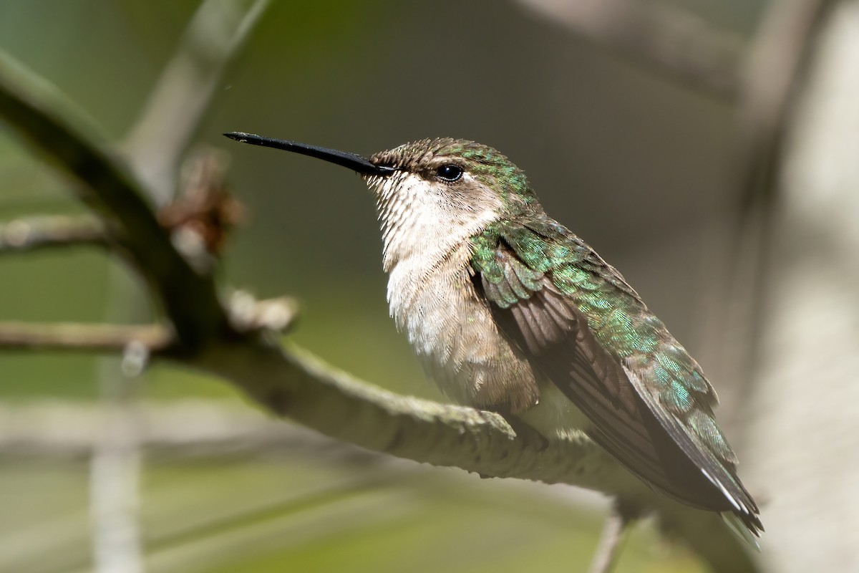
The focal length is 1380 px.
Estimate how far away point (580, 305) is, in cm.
15.0
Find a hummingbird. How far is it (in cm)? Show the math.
Location: (537, 321)
Edge pixels: (233, 132), (761, 523)
Apparent span = √((761 − 233)² + (523 − 132)²) = 657 px
Real span ≈ 7.3 cm
Depth = focal length × real span ÷ apparent span = 1380 × 7.3 ÷ 657 = 15.3 cm
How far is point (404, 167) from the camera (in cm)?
15.7
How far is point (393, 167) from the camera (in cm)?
15.5
